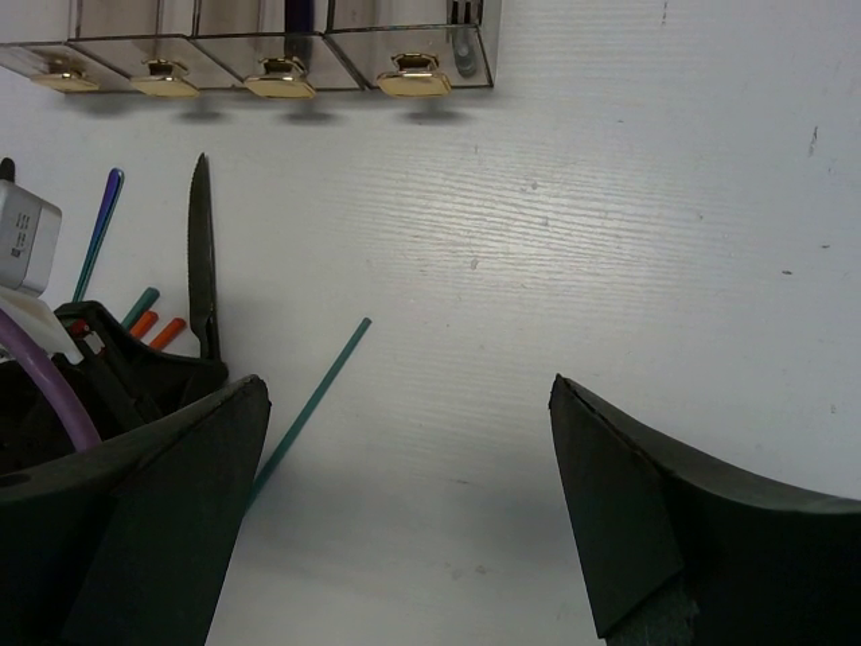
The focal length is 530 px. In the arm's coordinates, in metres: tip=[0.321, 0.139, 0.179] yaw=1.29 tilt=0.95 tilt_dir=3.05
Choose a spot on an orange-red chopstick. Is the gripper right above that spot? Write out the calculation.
Orange-red chopstick: at (171, 330)
Where the gripper would land: (489, 370)
Offset right in the image ≈ -0.216 m
Offset up in the image ≈ 0.023 m
Image right, in the arm's axes = (cos(yaw), sin(yaw)) = (cos(1.29), sin(1.29)) = (0.277, 0.961)
Image up, in the arm's axes = (-sin(yaw), cos(yaw)) = (-0.961, 0.277)
Move = offset right · image right + offset up · image up = -0.216 · (0.277, 0.961) + 0.023 · (-0.961, 0.277) = (-0.082, -0.201) m
Goal = tip + move = (0.321, 0.139) + (-0.082, -0.201) = (0.239, -0.062) m
Length of the move = √((-0.082)² + (-0.201)²) = 0.217 m
Lined up (within 0.02 m)? 0.217 ≥ 0.02, so no
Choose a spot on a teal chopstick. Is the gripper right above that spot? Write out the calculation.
Teal chopstick: at (318, 396)
Where the gripper would land: (489, 370)
Offset right in the image ≈ -0.109 m
Offset up in the image ≈ -0.018 m
Image right, in the arm's axes = (cos(yaw), sin(yaw)) = (cos(1.29), sin(1.29)) = (0.277, 0.961)
Image up, in the arm's axes = (-sin(yaw), cos(yaw)) = (-0.961, 0.277)
Move = offset right · image right + offset up · image up = -0.109 · (0.277, 0.961) + (-0.018) · (-0.961, 0.277) = (-0.013, -0.110) m
Goal = tip + move = (0.321, 0.139) + (-0.013, -0.110) = (0.308, 0.029) m
Length of the move = √((-0.013)² + (-0.110)²) = 0.111 m
Lined up (within 0.02 m)? 0.111 ≥ 0.02, so no
